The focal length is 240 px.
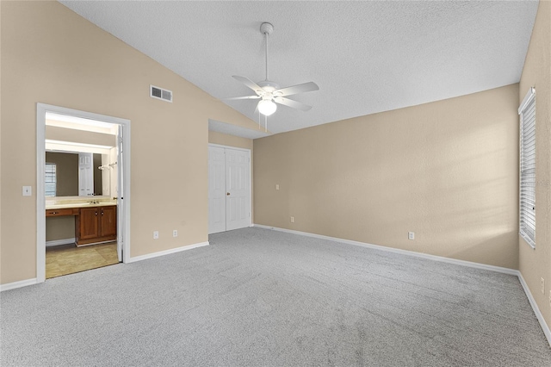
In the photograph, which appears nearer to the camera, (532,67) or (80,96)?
(532,67)

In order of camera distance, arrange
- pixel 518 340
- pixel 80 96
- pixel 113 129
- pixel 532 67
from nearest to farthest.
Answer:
pixel 518 340, pixel 532 67, pixel 80 96, pixel 113 129

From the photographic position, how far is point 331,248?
4617 mm

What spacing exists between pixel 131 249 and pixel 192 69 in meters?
3.22

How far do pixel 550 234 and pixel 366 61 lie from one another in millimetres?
2709

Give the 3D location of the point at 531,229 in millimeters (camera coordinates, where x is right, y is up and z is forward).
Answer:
(2942, -529, 2707)

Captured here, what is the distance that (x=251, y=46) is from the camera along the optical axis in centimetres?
333

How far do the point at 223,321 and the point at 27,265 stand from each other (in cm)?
275

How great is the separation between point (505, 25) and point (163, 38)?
4.29m

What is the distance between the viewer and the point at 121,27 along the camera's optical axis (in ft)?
11.4

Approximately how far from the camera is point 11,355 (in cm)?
173

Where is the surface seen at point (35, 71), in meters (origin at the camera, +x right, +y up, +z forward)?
(-3.05, 1.42, 3.00)

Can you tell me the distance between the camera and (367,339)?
190 centimetres

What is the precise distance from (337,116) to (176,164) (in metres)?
3.40

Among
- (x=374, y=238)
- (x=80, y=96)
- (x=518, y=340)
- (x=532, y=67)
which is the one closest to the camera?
(x=518, y=340)

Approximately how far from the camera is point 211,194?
6.02 m

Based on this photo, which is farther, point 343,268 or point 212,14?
point 343,268

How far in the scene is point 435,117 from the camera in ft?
12.9

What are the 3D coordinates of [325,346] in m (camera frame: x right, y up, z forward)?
(0.38, -1.26, 1.81)

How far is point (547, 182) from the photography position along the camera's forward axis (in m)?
1.99

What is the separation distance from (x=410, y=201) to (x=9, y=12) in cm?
622

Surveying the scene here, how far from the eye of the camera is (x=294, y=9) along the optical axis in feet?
8.73

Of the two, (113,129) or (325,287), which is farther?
(113,129)
